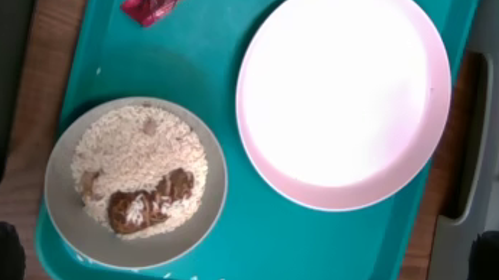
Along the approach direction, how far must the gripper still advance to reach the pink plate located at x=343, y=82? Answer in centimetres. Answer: The pink plate located at x=343, y=82: 27.8 centimetres.
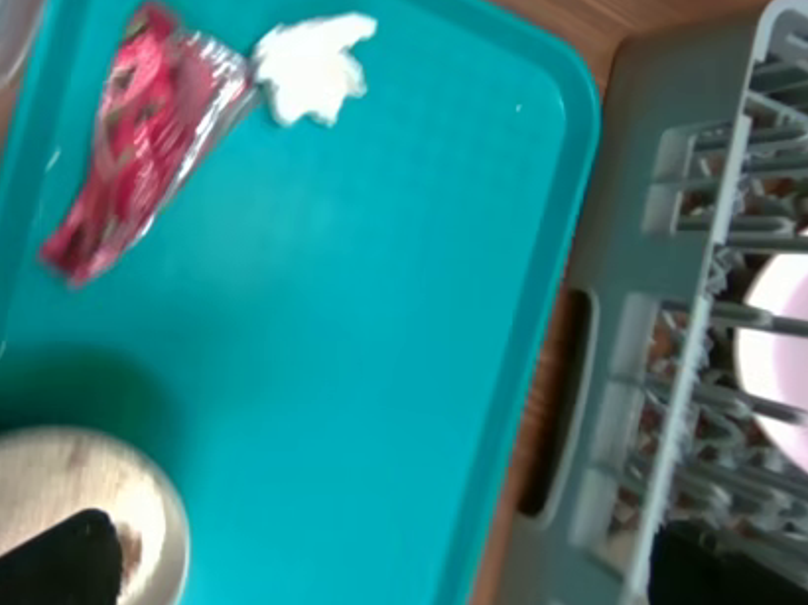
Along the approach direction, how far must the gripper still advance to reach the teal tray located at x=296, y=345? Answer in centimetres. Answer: The teal tray located at x=296, y=345: 24.3 centimetres.
